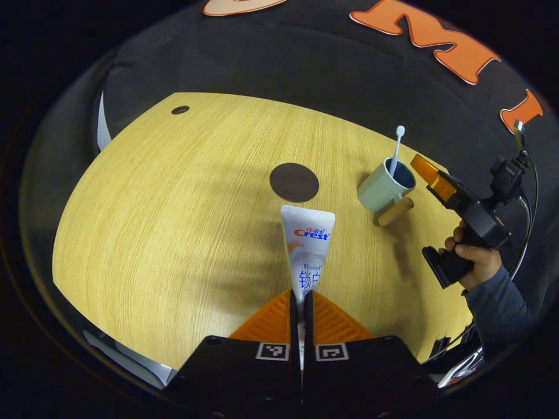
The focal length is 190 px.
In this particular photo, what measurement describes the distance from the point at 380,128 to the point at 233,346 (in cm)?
63.3

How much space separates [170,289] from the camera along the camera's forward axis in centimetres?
19.5

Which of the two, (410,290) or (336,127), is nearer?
(410,290)

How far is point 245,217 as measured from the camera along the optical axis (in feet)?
0.894

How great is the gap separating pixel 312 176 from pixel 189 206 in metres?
0.225

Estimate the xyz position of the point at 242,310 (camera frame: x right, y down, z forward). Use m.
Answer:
(-0.051, 0.144, 0.202)

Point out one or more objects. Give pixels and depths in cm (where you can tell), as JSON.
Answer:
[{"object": "table", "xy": [161, 233], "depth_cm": 23.1}, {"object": "toothbrush", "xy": [396, 149]}, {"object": "toothpaste", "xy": [306, 249], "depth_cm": 14.3}, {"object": "coaster", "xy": [293, 183], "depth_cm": 32.3}, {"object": "cup", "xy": [385, 187], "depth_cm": 27.2}]

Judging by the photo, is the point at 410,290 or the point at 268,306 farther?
the point at 410,290

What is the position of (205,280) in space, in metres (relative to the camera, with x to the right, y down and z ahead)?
(-0.099, 0.104, 0.213)

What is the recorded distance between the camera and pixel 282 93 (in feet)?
1.385

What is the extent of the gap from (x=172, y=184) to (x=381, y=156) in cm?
49.8

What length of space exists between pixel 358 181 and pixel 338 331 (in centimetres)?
34.8

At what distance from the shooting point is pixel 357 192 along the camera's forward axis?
342 millimetres

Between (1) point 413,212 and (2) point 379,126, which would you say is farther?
(2) point 379,126

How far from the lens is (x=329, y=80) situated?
13.79 inches

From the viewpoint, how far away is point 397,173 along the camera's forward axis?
0.296m

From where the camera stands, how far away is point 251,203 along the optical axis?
0.287m

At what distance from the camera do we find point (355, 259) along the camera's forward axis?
0.267 meters
